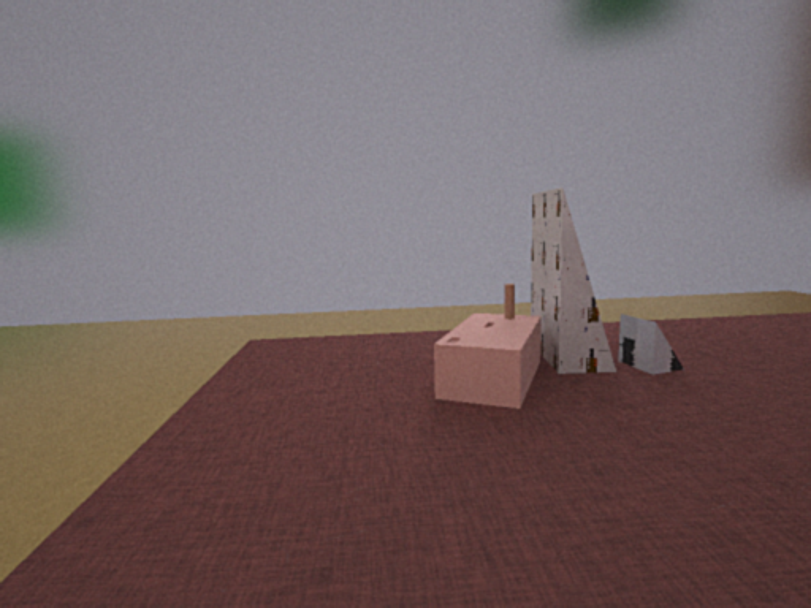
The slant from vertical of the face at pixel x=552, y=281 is 0 deg.
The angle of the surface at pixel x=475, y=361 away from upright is 0 deg.
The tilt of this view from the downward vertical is 80 deg.
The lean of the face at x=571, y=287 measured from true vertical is 0 deg.
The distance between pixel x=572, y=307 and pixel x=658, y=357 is 4 inches.
